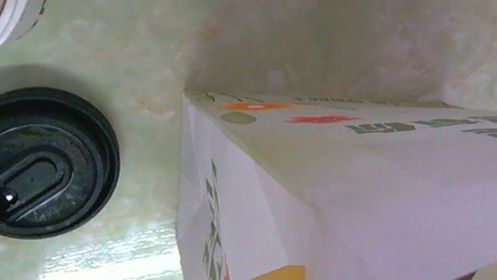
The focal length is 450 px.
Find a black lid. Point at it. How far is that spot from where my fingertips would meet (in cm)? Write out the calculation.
Where the fingertips would meet: pixel (304, 262), depth: about 9.5 cm
Black lid: pixel (32, 158), depth: about 24.8 cm
Forward = object depth - fingertip depth = 24.8 - 9.5 = 15.3 cm
Right of the fingertips: about -14.9 cm
Down from the fingertips: about -0.9 cm
Distance = sqrt(forward^2 + right^2 + down^2) = sqrt(15.3^2 + (-14.9)^2 + (-0.9)^2) = 21.4 cm
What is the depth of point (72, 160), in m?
0.257
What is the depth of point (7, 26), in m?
0.165
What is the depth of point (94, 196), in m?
0.268
